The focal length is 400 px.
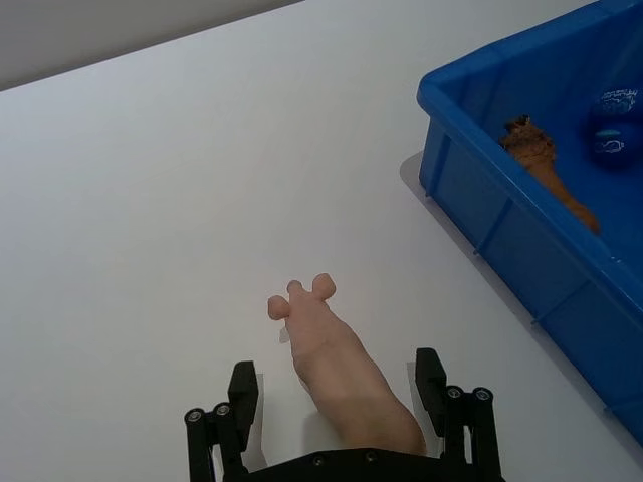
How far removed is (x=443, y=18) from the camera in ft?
1.09

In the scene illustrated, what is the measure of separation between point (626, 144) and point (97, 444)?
31.2 centimetres

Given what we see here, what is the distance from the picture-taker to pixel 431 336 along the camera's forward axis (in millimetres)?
199

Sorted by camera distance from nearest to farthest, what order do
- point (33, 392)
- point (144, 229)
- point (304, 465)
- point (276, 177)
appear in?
point (304, 465) < point (33, 392) < point (144, 229) < point (276, 177)

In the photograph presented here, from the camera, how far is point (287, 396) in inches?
7.27

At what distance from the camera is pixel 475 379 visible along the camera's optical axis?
0.19 metres

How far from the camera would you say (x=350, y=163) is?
0.25m

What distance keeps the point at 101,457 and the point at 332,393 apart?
0.346 feet

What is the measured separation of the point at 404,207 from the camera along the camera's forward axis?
23.8 cm

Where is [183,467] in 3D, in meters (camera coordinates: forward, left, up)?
(0.165, 0.059, -0.098)

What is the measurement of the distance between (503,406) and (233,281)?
0.14 m

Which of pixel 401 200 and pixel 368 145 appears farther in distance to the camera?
pixel 368 145

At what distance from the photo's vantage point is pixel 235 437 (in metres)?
0.14

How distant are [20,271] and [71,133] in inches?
4.14

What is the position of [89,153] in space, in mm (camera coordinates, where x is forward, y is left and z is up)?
(258, 153, 54)

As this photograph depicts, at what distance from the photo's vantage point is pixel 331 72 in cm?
29.8

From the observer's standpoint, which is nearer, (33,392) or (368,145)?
(33,392)
